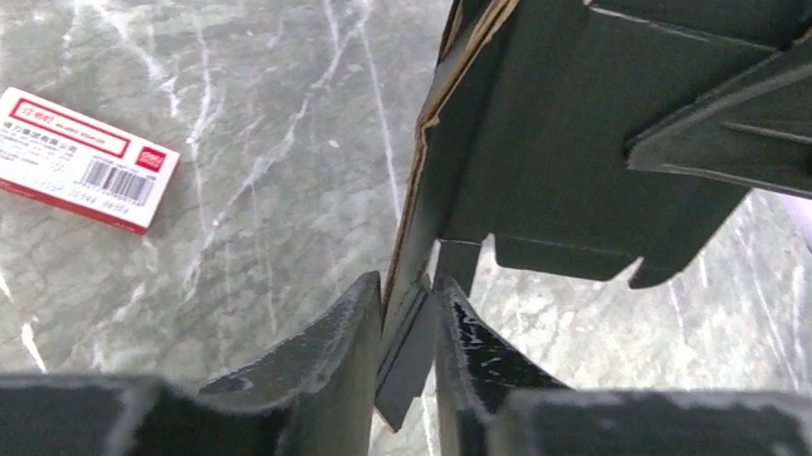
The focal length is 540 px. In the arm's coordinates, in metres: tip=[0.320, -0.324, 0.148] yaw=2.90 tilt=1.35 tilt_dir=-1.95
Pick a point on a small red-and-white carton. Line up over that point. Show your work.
Small red-and-white carton: at (44, 153)
Going straight down, the gripper lands at: (274, 356)
Gap right in the picture ≈ -0.107 m
Gap up in the picture ≈ 0.067 m
Picture right, in the arm's axes = (cos(yaw), sin(yaw)) = (cos(2.90), sin(2.90)) = (-0.971, 0.239)
Picture up, in the arm's axes = (-sin(yaw), cos(yaw)) = (-0.239, -0.971)
Move = gap right * picture right + gap up * picture up = -0.107 * (-0.971, 0.239) + 0.067 * (-0.239, -0.971) = (0.088, -0.091) m
New position = tip + move = (0.320, -0.324) + (0.088, -0.091) = (0.408, -0.415) m
Distance to move = sqrt(0.088^2 + (-0.091)^2) = 0.127 m
Lined up before moving (within 0.02 m)? 0.127 >= 0.02, so no
